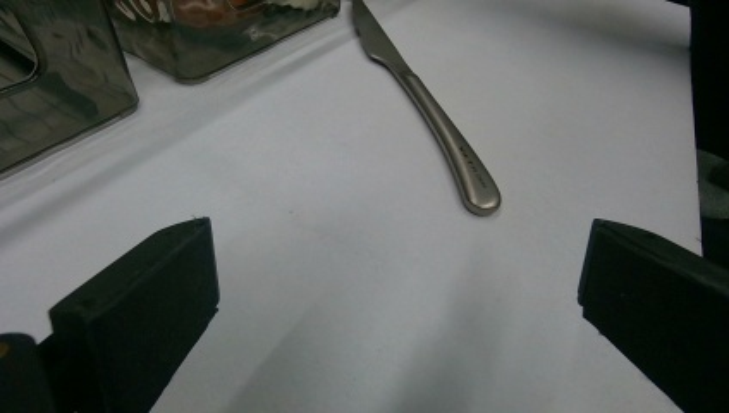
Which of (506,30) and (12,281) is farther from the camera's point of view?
(506,30)

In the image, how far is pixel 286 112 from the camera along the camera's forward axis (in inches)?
7.96

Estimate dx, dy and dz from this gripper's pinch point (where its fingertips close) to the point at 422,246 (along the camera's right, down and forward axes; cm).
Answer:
(1.4, 0.9, 4.3)

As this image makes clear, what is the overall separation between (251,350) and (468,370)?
0.072 m

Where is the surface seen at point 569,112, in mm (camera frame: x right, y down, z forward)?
(135, -62, 244)

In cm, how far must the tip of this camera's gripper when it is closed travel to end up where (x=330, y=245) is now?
4.5

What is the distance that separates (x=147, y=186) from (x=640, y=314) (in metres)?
0.171

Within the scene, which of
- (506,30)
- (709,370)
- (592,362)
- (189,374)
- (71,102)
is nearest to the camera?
(709,370)

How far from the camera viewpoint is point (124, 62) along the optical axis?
17.0 centimetres

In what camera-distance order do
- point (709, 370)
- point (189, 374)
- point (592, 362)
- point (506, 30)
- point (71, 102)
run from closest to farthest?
point (709, 370)
point (189, 374)
point (592, 362)
point (71, 102)
point (506, 30)

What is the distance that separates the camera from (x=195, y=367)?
0.375 ft

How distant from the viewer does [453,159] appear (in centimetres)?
19.0

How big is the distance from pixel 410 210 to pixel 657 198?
0.141m

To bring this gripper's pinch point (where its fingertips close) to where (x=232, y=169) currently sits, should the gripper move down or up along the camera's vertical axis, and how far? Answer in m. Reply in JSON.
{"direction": "up", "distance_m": 0.024}

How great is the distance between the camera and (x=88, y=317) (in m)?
0.051

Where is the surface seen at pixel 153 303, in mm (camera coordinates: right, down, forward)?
(-36, 17, 63)

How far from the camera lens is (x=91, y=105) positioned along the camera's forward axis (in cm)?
16.6

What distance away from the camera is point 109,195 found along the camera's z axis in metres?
0.151

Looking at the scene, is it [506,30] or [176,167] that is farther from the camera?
[506,30]

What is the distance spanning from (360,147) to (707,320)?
152 mm

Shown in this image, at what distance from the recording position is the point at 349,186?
17.3 cm

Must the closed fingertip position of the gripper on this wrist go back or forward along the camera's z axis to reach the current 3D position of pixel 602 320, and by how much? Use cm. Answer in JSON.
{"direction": "back", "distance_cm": 3.4}

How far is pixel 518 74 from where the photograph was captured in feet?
0.883

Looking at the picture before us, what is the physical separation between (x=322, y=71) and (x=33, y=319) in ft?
0.609

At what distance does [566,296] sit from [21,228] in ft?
0.691

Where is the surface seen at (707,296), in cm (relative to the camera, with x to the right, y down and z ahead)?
(5.7, 1.5, 6.2)

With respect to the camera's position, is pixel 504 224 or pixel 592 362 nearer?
pixel 592 362
